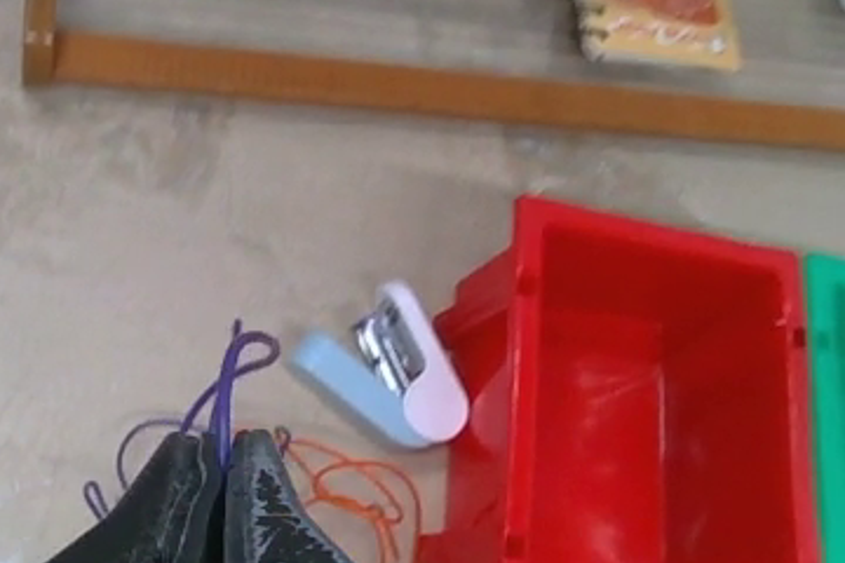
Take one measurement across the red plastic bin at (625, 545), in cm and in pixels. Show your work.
True size ≈ 12.0 cm
Edges: (468, 428), (806, 428)
Size in the image = 806 − 468 = 338 px
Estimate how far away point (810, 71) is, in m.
0.512
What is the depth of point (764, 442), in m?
0.373
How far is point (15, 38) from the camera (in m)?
0.415
